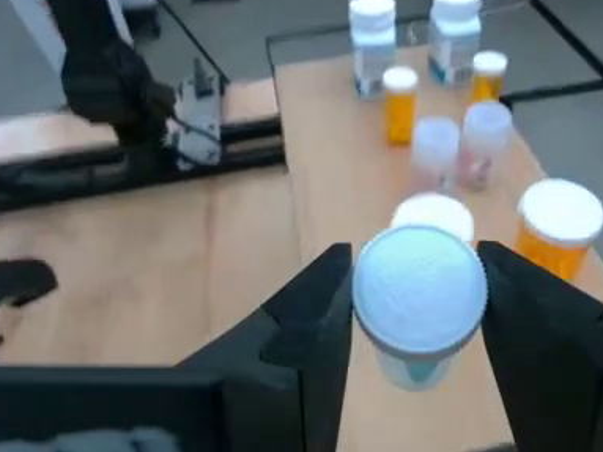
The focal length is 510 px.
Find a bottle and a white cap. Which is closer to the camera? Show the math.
Bottle: at (372, 3), depth ≈ 42.8 cm
White cap: at (561, 210), depth ≈ 28.2 cm
Depths: 28.2 < 42.8
Closer to the camera: white cap
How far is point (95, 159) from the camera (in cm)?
61.6
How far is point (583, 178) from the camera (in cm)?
171.7
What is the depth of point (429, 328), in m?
0.093
